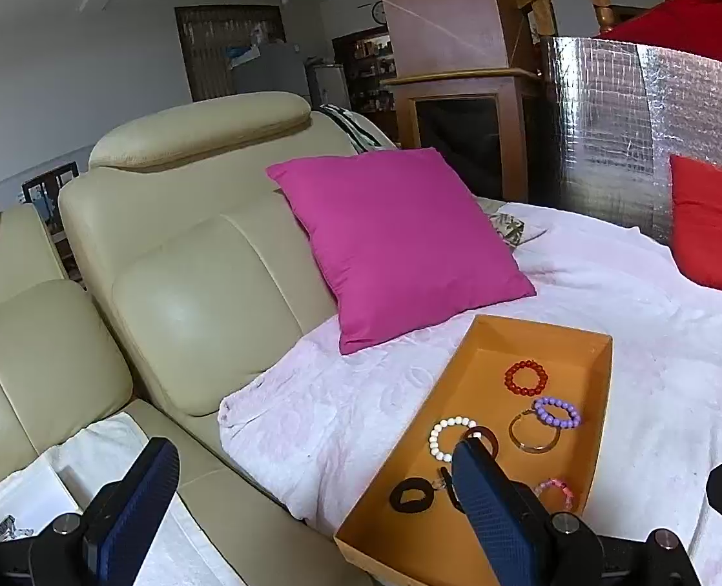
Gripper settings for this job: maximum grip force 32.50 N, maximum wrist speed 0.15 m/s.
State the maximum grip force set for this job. The maximum grip force is 32.50 N.
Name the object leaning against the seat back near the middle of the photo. It is a bright pink cushion.
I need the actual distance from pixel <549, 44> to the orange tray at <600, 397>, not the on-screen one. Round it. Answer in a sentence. It comes to 1.10 m.
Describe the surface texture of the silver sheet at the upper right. It is shiny and crinkled, like reflective foil.
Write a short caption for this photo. Bracelets in an orange box
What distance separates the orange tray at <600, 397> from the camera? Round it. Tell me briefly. Around 0.38 m.
